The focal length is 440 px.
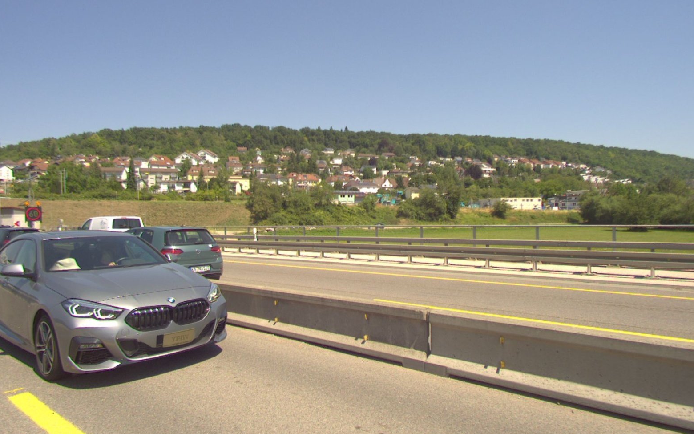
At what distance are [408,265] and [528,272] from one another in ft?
12.3

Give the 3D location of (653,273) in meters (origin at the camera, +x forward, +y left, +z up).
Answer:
(10.63, -7.17, -1.30)

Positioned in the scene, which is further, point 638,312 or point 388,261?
point 388,261

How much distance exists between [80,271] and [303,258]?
1270cm

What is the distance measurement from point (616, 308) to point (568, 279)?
143 inches

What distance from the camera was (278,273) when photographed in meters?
13.4

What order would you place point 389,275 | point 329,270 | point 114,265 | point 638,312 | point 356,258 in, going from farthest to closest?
point 356,258 > point 329,270 > point 389,275 > point 638,312 > point 114,265

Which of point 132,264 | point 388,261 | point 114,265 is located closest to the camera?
point 114,265

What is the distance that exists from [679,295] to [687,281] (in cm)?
169

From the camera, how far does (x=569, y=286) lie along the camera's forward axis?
33.4 feet

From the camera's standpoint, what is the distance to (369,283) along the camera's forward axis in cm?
1092

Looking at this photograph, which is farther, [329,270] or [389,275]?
[329,270]

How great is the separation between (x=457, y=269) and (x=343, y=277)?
354cm

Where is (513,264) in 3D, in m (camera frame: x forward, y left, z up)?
(13.74, -5.09, -1.41)

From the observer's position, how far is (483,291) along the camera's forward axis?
9.55 m

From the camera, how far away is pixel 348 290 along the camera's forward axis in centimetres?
994

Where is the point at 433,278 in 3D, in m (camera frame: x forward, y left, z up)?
(11.91, -2.29, -1.59)

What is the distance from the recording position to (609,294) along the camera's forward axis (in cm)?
931

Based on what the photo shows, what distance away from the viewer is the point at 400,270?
13.9 metres

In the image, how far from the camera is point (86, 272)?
5299 millimetres

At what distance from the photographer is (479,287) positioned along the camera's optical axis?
1021cm

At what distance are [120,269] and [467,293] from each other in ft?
21.3

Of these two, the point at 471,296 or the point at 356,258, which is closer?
the point at 471,296
